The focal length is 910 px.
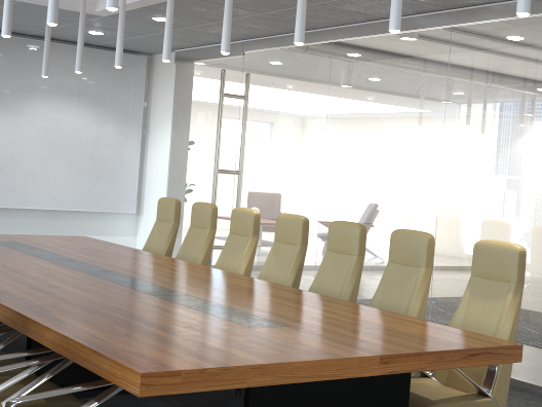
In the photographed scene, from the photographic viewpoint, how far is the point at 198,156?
13209mm

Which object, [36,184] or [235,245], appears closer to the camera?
[235,245]

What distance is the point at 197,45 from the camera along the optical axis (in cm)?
1318

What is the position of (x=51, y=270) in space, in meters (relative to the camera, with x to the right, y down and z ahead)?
(-1.63, 0.50, 7.01)

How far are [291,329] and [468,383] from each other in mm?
1338

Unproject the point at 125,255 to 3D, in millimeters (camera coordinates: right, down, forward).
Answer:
(-1329, 477, 8556)

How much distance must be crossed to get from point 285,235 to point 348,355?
366cm

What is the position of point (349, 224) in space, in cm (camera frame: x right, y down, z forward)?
(63, 17, 728)

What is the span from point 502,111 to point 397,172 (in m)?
1.55

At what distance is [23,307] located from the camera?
17.1ft

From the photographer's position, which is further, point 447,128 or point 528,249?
point 447,128

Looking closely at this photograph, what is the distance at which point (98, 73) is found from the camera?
14147mm

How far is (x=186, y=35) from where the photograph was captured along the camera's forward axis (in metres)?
12.3

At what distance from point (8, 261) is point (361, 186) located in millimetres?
4056

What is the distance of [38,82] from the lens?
1368 cm

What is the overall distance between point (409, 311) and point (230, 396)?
163 cm

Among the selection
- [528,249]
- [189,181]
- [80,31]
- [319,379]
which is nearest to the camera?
[319,379]

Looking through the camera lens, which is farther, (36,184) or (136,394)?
(36,184)

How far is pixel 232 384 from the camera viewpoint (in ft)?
13.1

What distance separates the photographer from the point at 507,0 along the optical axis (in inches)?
323

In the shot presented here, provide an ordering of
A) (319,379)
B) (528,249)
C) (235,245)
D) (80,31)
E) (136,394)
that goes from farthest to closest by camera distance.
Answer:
(80,31) > (235,245) > (528,249) > (319,379) > (136,394)

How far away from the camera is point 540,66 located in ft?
26.0

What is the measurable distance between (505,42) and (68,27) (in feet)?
21.3
